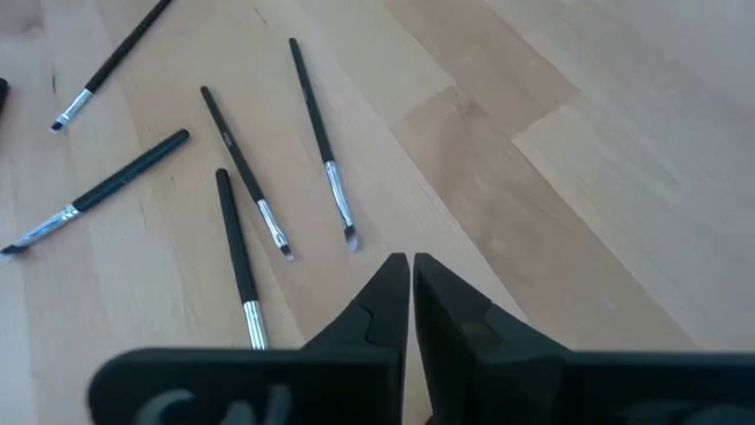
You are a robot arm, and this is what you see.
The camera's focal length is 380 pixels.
**Question:** For the next grasp on the makeup brush @ 90,200, shift left or shift right?
**Answer:** left

**Question:** Left of the end effector or right of it, where's the thin dark brush handle @ 161,151?
**Answer:** left

**Question:** How far ahead of your fingertips is the thin dark brush handle @ 161,151, counting only the way the gripper faces?
**Answer:** 14.2 centimeters

**Question:** The makeup brush @ 90,200: how far in front of the fingers, along the direction the hand points?
**Answer:** 12.9 centimeters

